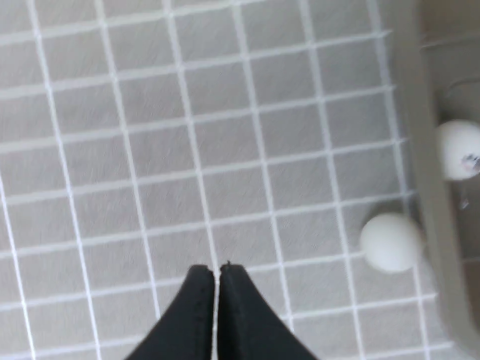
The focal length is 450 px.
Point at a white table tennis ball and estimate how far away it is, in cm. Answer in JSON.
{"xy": [392, 243], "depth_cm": 31.1}
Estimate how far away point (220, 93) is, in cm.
31.9
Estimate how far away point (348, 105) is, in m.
0.32
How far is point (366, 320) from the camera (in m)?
0.33
